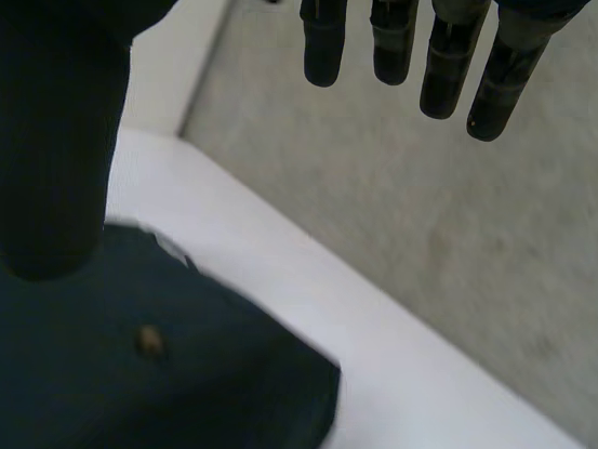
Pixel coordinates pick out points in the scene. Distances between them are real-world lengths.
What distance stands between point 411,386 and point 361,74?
0.473 meters

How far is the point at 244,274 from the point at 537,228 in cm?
37.2

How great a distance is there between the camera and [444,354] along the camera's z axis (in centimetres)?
55.6

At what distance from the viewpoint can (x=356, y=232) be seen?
0.681 metres

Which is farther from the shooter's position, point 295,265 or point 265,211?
point 265,211

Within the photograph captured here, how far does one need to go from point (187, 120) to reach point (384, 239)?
520 mm

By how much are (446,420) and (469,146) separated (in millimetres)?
354

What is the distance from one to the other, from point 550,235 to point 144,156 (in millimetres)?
623

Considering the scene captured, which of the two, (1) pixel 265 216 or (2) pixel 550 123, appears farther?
(1) pixel 265 216

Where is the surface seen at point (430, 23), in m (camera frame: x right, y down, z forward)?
(0.190, -0.290, 0.614)

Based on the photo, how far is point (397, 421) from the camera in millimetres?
392

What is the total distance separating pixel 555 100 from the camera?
521mm

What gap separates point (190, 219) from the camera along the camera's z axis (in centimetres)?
58.6

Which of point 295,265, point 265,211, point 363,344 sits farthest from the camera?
point 265,211

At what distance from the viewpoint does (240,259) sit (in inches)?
21.59

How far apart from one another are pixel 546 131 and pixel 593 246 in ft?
0.495

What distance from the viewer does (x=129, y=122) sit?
83.6cm

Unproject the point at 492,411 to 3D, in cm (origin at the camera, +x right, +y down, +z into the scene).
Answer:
(22.3, 21.6, 47.9)

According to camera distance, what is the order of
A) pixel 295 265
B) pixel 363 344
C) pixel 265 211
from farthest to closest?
pixel 265 211 → pixel 295 265 → pixel 363 344

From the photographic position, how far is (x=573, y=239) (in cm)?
50.7

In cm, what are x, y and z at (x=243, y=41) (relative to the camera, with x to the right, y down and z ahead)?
(-10.6, -35.3, 83.1)

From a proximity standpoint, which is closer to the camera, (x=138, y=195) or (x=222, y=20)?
(x=138, y=195)

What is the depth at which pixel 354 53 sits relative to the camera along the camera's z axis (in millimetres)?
689
